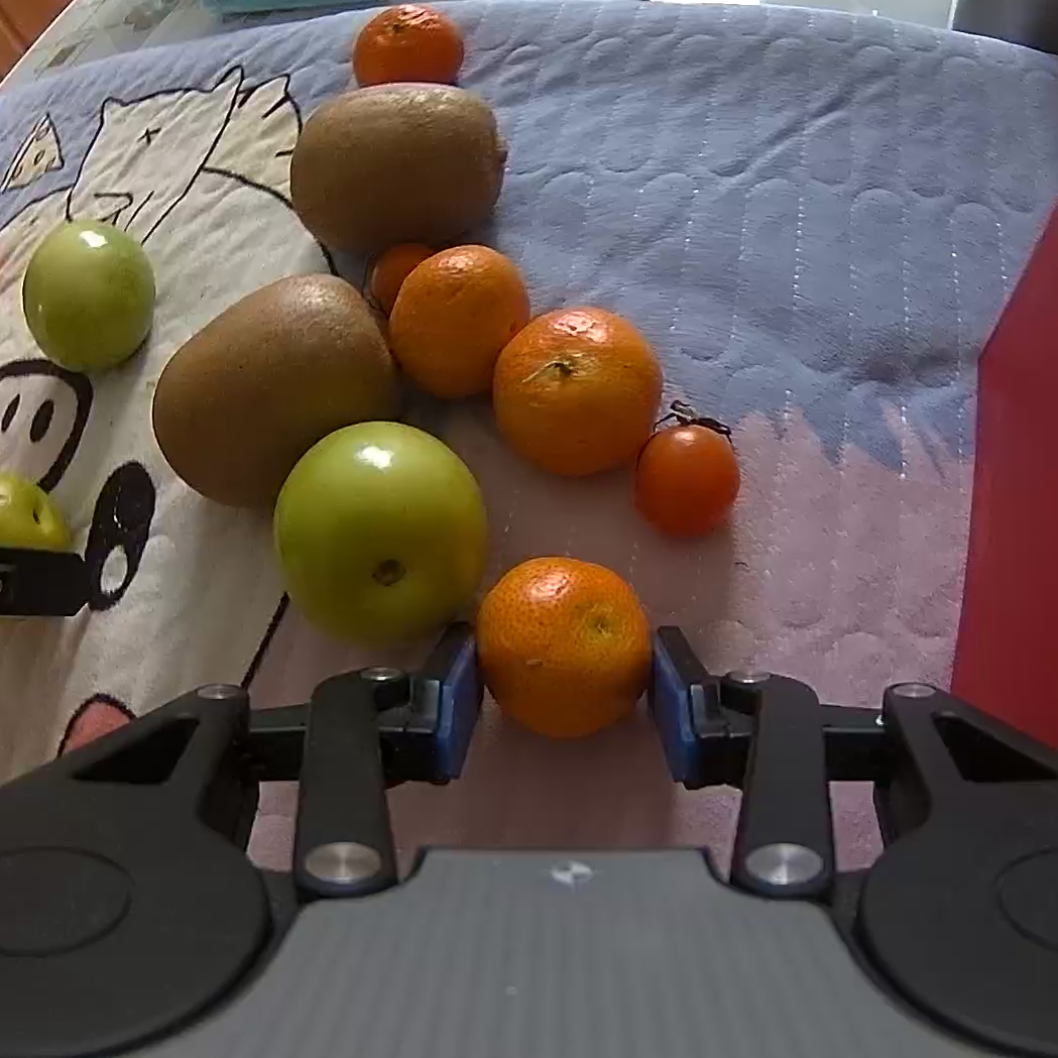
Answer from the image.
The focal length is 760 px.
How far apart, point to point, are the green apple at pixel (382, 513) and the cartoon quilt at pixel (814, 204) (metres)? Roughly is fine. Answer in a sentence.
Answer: The distance from the green apple at pixel (382, 513) to the cartoon quilt at pixel (814, 204) is 0.15 m.
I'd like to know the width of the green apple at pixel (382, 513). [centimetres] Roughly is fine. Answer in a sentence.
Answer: The breadth of the green apple at pixel (382, 513) is about 4 cm.
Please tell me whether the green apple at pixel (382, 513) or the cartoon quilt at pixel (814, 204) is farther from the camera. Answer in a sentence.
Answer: Between the green apple at pixel (382, 513) and the cartoon quilt at pixel (814, 204), the object deeper in the scene is the cartoon quilt.
